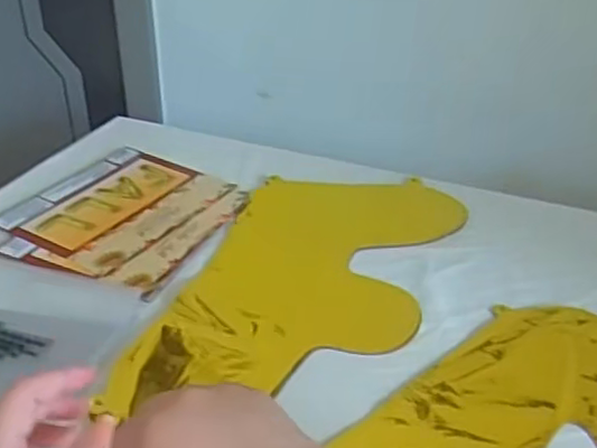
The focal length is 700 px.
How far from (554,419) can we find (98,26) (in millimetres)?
855

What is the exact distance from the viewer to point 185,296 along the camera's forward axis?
585mm

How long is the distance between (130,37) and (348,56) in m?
0.398

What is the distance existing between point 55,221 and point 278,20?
0.674 meters

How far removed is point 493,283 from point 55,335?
1.214 ft

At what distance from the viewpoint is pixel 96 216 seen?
2.258 ft

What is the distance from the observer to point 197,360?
52.2 cm

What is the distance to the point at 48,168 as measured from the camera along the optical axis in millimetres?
768

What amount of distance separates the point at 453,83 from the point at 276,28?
12.66 inches

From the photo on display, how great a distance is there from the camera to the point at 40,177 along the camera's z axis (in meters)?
0.753

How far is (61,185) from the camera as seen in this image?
743 millimetres

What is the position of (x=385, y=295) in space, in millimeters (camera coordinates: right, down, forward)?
(75, 61, 599)

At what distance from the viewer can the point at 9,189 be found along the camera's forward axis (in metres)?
0.737

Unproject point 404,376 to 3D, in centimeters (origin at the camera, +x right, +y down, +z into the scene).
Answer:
(7.9, 11.3, 51.8)

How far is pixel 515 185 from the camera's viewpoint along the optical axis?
45.18 inches

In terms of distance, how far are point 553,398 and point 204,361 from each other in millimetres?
256

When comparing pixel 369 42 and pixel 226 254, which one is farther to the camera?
pixel 369 42

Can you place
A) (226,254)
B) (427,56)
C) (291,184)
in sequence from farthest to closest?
(427,56) → (291,184) → (226,254)

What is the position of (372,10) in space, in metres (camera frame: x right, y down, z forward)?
(0.127, -0.368, 1.208)

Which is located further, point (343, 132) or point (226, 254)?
point (343, 132)

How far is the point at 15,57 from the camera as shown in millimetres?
1199

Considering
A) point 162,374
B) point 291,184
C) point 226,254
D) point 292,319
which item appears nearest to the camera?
point 162,374

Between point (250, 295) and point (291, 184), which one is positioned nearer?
point (250, 295)
